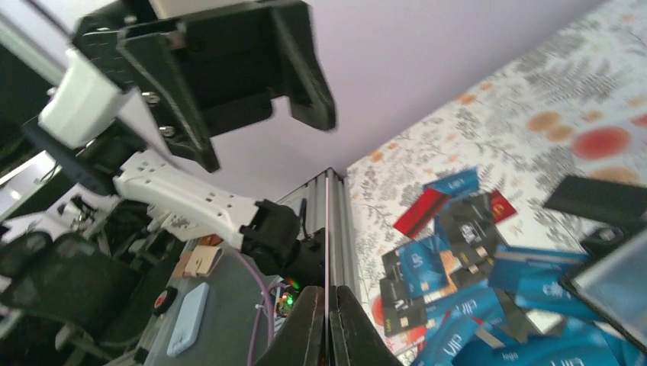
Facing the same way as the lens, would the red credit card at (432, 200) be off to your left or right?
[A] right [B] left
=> [A] right
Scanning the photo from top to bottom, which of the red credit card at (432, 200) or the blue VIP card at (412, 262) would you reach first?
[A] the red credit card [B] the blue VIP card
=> [A] the red credit card
